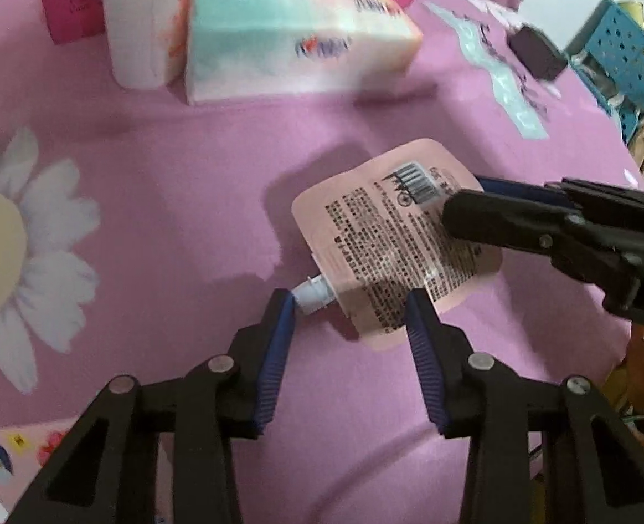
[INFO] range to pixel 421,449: 13.1 centimetres
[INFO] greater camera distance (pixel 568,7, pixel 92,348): pixel 568,7
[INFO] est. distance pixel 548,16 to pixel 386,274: 77.4 centimetres
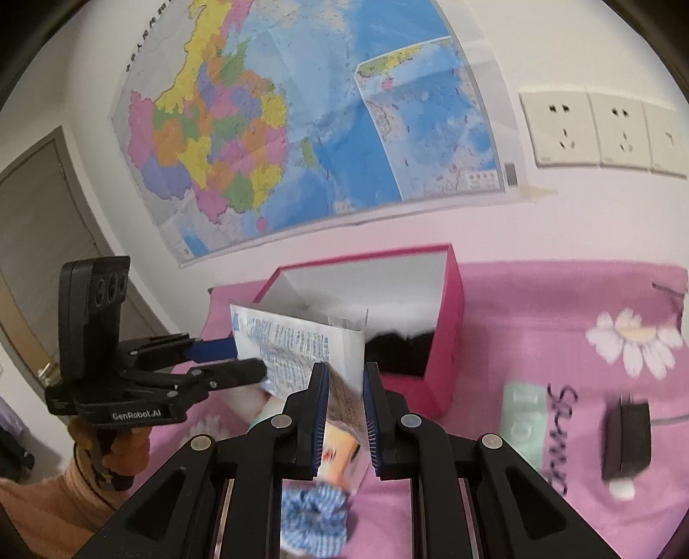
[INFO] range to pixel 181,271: 79.5 centimetres
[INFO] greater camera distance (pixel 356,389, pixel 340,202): pixel 340,202
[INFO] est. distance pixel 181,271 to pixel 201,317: 25.4 centimetres
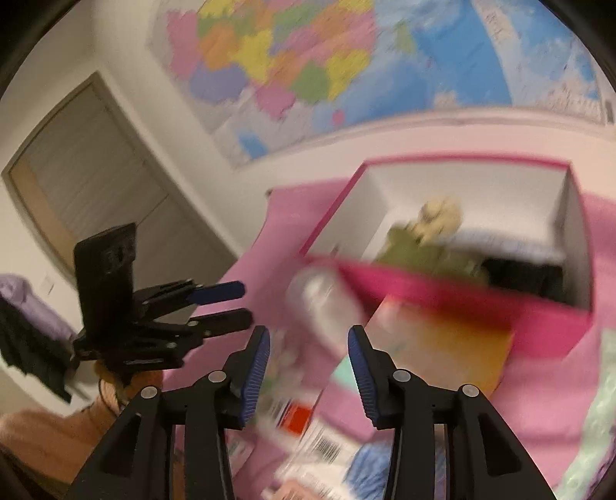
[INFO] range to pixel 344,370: 18.4 centimetres
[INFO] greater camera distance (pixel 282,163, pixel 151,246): pixel 151,246
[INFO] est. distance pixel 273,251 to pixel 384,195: 24.9 centimetres
